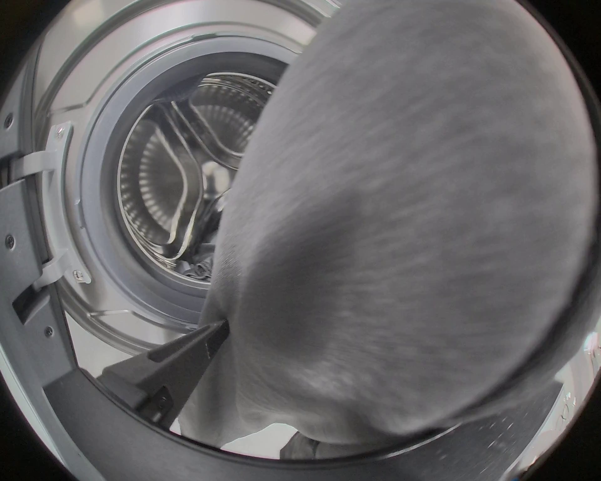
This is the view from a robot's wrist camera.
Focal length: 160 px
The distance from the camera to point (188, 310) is 154 millimetres.
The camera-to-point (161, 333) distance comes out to 132 millimetres.
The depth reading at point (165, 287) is 156 millimetres.
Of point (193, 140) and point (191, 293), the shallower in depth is point (191, 293).
